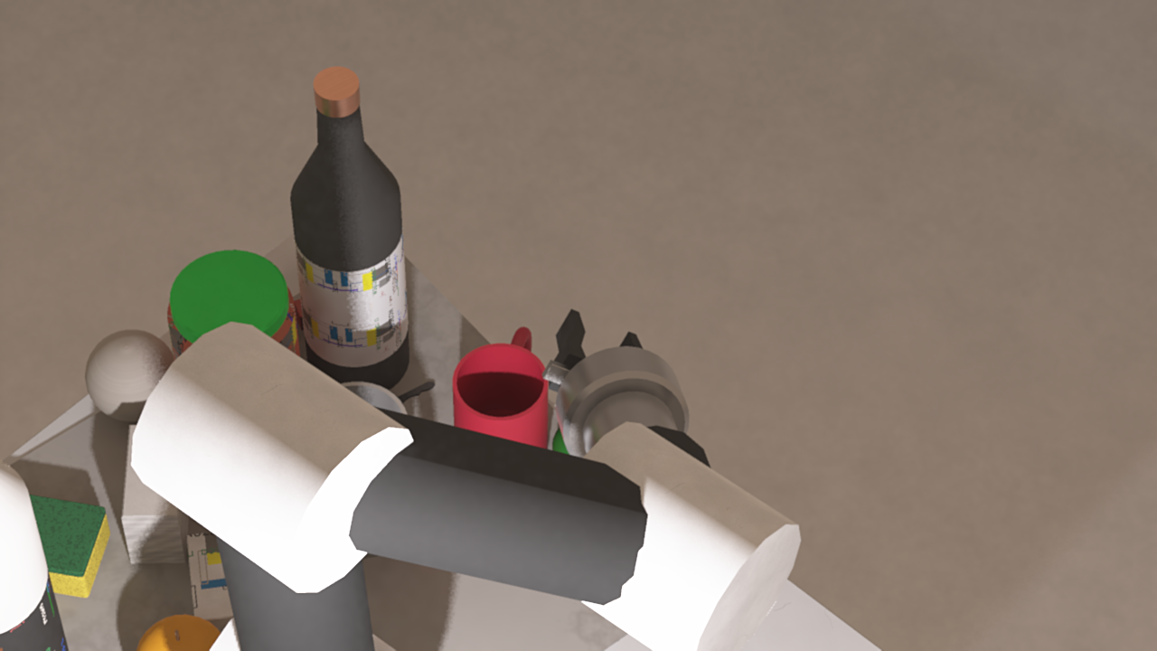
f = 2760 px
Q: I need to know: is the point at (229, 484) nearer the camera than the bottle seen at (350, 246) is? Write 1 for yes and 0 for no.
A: 1
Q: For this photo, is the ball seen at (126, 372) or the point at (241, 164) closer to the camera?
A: The ball seen at (126, 372).
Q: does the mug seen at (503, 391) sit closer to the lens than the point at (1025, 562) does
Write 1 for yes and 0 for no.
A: 1
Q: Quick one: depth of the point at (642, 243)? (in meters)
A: About 3.17 metres.
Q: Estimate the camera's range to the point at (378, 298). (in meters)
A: About 1.94 metres.
